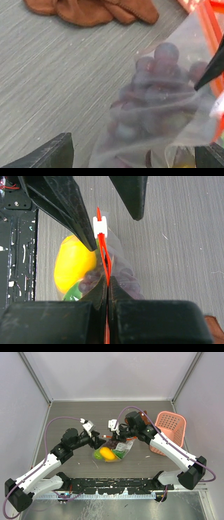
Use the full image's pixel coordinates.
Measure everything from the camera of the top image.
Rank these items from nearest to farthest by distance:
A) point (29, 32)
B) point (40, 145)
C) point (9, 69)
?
point (40, 145) → point (9, 69) → point (29, 32)

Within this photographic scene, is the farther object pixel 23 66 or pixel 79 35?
pixel 79 35

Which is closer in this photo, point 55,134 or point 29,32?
point 55,134

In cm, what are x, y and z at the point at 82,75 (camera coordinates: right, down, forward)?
(-4.4, -1.2, 44.0)

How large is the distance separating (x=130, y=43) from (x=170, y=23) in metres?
0.090

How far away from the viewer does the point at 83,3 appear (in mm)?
493

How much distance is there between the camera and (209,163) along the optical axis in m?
0.111

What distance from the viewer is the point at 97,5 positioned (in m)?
0.495

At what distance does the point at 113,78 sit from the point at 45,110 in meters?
0.111

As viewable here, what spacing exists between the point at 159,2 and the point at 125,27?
0.310 ft

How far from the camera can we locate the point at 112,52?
18.44 inches

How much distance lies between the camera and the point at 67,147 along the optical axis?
13.5 cm

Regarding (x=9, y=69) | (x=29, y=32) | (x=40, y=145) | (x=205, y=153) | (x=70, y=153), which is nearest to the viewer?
(x=205, y=153)

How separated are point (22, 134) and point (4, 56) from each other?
0.130 metres

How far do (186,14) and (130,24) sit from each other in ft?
0.367

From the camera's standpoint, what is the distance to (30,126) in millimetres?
391

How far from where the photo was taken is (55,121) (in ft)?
1.304

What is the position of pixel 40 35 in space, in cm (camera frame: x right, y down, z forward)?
(-11.3, -7.7, 47.1)

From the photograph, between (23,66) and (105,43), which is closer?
(23,66)

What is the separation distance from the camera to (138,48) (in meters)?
0.478

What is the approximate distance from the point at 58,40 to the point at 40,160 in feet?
1.240

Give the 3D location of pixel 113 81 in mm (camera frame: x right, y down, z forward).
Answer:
(3, -3, 440)

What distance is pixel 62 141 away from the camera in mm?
135
